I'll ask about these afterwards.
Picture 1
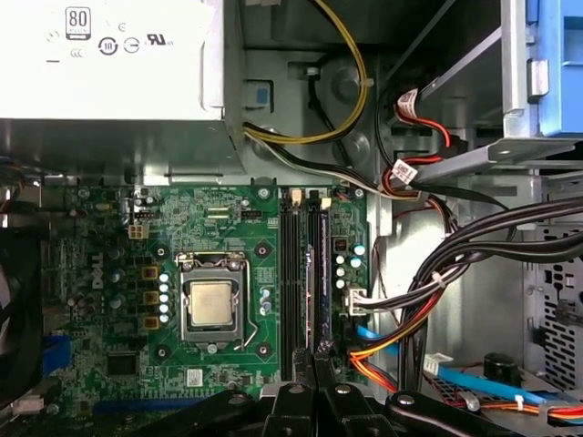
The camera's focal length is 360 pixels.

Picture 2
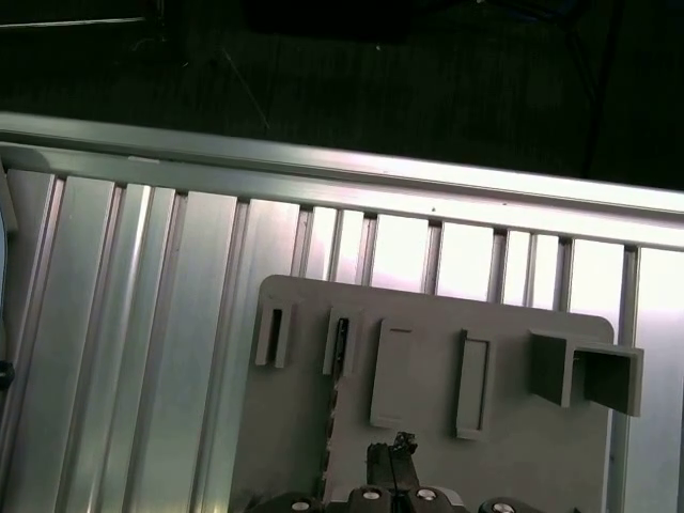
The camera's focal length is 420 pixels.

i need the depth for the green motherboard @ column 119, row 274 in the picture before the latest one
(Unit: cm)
About 26.3 cm
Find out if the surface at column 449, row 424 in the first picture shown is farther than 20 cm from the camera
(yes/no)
No
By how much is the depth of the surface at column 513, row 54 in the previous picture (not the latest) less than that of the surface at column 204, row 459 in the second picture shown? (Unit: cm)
11.8 cm
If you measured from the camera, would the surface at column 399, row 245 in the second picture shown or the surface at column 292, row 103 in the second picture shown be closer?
The surface at column 399, row 245 in the second picture shown
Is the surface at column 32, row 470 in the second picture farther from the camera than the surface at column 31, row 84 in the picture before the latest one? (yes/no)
Yes
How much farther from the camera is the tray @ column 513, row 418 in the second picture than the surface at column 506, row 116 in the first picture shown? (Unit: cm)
10.6 cm
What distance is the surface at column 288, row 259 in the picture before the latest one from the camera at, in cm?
About 27.0 cm
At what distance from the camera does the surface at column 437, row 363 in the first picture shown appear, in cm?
About 24.5 cm
